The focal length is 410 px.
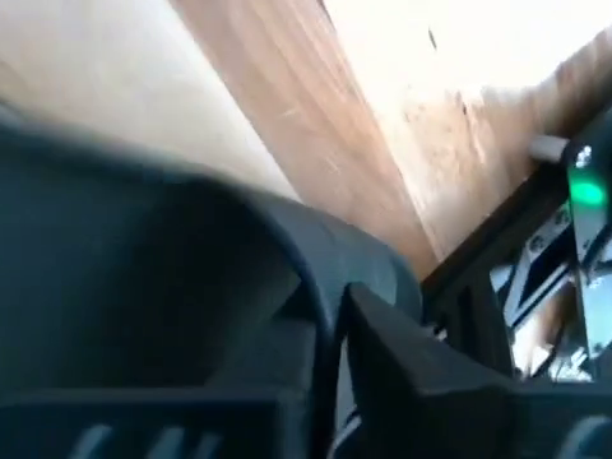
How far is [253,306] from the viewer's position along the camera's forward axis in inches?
6.69

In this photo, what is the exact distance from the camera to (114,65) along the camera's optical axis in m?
0.115

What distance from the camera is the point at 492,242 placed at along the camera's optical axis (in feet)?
0.688

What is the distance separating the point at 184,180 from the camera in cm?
13.7

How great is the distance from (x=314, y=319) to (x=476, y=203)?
0.516ft

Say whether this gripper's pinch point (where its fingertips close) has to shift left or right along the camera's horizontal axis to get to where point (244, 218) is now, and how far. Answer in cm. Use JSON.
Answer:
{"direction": "left", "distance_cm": 3.0}

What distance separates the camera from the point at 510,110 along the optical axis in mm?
198

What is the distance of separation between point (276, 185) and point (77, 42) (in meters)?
0.076

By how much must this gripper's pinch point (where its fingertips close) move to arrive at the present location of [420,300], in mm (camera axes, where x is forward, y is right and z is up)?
(99, 49, -16)

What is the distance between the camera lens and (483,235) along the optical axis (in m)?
0.216

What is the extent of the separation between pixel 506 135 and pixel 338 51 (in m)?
0.106

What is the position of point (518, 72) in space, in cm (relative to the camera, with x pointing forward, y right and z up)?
(19.1, 9.7, 7.2)

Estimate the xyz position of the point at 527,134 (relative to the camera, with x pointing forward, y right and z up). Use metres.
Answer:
(0.211, 0.111, 0.048)

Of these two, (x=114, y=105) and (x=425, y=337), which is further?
(x=114, y=105)

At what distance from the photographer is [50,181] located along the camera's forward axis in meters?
0.119

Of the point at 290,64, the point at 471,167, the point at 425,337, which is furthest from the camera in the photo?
the point at 471,167

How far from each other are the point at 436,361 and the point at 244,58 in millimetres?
108

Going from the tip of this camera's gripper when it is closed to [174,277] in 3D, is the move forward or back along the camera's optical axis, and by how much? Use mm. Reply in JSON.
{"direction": "forward", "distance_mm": 40}

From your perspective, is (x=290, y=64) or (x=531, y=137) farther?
(x=531, y=137)

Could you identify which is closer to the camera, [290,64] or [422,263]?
[290,64]

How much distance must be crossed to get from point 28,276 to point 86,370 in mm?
42

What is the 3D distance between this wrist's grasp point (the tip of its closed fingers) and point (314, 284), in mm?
25

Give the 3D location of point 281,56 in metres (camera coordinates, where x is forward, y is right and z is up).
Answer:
(0.137, -0.008, 0.057)

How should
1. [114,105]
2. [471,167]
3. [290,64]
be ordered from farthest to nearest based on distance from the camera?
[471,167]
[290,64]
[114,105]

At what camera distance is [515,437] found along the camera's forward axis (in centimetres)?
3.7

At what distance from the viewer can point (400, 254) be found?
0.657 ft
